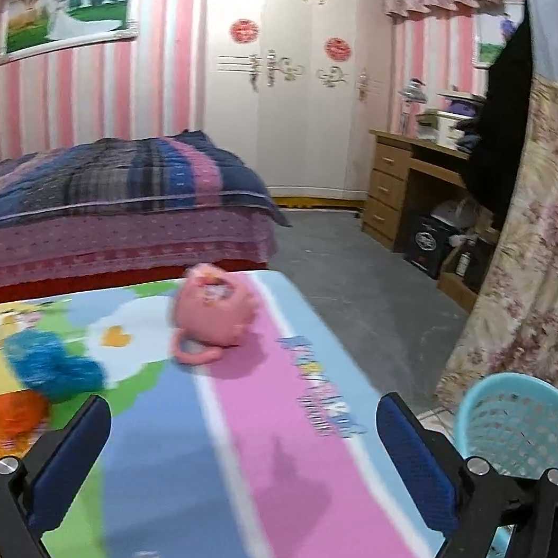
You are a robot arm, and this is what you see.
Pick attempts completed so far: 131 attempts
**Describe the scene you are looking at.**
You are in a bedroom with a colourful printed surface in front of your gripper, holding a pink object and some crumpled blue and orange items. Behind it are a bed with a dark striped cover, a white wardrobe and a wooden desk with drawers. A light blue plastic basket and a floral curtain are on the right.

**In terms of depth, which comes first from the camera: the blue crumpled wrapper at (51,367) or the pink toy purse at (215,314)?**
the blue crumpled wrapper

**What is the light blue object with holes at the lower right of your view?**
It is a light blue plastic basket.

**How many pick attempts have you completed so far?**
131 attempts

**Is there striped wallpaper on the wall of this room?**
Yes, there is.

